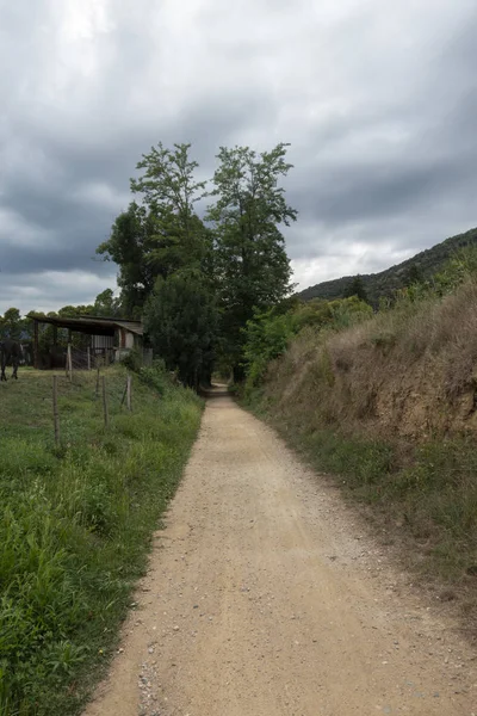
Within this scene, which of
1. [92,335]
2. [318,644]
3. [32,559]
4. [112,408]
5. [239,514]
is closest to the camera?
[318,644]

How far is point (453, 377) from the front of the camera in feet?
22.5

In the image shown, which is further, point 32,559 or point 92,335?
point 92,335

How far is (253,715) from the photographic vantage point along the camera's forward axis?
2.78m

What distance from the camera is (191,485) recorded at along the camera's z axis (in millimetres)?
8633

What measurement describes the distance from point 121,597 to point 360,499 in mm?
3995

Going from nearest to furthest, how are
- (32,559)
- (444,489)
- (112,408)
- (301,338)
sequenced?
(32,559)
(444,489)
(112,408)
(301,338)

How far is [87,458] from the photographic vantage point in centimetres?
776

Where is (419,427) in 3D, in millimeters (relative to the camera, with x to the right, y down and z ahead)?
(2949, 1139, 7398)

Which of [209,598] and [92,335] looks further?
[92,335]

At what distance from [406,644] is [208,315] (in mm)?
30452

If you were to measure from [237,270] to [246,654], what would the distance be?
3746cm

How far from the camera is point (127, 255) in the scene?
43375mm

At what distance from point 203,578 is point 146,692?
171 centimetres

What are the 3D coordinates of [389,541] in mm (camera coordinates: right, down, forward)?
(1795, 2178, 5395)

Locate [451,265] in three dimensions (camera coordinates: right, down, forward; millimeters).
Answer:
(4483, -1946, 9547)

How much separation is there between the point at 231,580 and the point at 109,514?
2029mm

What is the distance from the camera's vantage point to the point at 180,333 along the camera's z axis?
31328 mm

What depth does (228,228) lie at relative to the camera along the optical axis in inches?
1513

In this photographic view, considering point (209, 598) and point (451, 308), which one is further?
point (451, 308)

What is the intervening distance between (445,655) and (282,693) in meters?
1.26

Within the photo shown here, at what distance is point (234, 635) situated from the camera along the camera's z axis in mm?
3662

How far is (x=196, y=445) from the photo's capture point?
1311 centimetres
